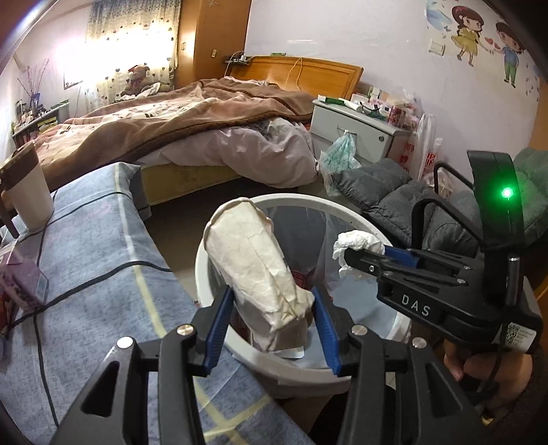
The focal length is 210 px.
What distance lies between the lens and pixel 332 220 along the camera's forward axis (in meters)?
0.298

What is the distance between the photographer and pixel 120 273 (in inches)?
6.46

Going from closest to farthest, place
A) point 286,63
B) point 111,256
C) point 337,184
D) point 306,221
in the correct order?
point 111,256 → point 306,221 → point 337,184 → point 286,63

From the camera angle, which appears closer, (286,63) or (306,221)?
(306,221)

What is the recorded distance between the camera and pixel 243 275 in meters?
0.105

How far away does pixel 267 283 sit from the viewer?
99mm

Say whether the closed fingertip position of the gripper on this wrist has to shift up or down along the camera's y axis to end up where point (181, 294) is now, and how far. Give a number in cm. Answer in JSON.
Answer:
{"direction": "down", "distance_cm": 2.3}

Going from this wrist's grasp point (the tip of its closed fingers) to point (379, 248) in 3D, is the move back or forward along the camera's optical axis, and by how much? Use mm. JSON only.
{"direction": "forward", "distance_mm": 36}

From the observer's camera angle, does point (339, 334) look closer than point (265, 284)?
Yes

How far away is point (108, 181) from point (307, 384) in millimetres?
400

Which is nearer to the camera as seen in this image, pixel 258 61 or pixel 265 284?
pixel 265 284

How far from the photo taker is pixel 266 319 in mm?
93

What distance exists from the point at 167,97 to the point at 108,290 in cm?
187.1

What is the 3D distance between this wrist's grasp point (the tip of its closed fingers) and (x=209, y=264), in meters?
0.085

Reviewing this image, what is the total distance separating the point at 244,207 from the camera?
4.97 inches

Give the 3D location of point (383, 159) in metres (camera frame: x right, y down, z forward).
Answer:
(0.410, -0.278, 0.659)

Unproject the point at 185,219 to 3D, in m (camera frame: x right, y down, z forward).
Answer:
(-0.352, -0.064, 0.817)

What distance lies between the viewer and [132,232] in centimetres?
21.2

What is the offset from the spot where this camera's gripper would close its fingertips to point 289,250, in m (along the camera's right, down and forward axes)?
(0.030, -0.010, 0.212)

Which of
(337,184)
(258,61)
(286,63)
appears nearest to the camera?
(337,184)

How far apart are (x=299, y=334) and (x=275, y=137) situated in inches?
32.95

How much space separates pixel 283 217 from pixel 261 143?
0.576 m

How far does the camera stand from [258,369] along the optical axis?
0.132m

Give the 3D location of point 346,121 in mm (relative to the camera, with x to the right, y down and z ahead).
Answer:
(303, -458, 716)

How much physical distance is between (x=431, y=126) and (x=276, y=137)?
0.743 metres

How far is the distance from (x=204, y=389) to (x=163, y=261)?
6.20 inches

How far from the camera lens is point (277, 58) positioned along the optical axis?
1.238m
